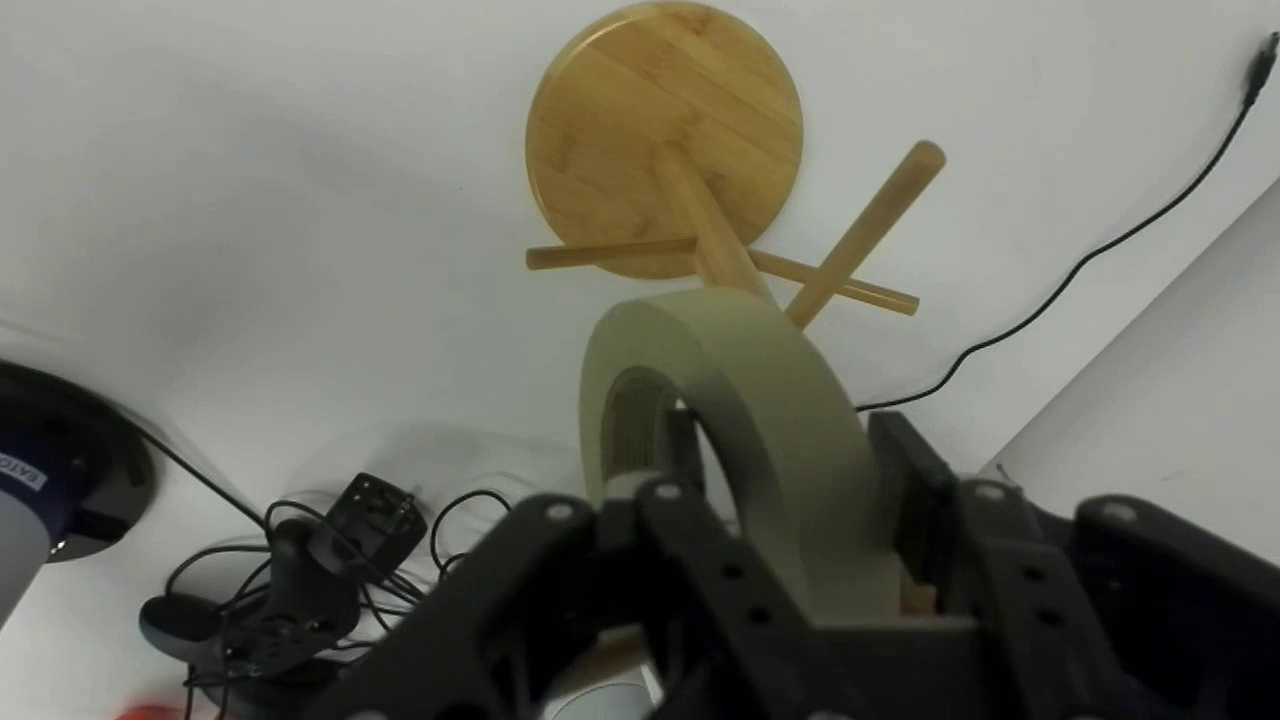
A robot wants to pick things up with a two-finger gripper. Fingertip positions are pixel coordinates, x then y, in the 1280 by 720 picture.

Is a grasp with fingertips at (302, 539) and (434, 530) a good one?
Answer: Yes

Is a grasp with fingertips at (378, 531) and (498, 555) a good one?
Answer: No

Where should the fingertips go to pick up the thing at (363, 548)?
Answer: [[300, 527], [430, 541]]

